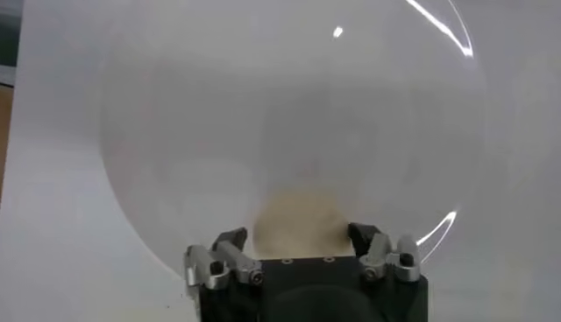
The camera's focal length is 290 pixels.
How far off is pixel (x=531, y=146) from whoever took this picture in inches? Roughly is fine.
11 inches
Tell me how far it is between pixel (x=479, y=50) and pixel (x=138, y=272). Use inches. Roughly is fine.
14 inches
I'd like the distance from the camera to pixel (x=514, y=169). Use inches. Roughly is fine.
11 inches
